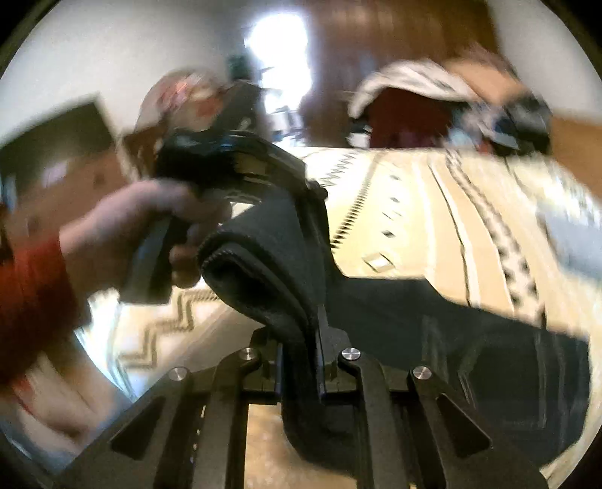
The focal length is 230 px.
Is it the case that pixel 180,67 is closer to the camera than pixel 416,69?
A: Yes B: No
B: No
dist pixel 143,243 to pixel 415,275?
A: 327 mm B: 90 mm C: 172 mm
A: 327 mm
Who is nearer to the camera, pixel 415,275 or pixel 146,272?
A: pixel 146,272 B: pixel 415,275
A: pixel 146,272
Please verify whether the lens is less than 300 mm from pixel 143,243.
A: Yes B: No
A: Yes
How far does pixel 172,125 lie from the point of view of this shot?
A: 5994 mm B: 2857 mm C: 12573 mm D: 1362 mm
D: 1362 mm
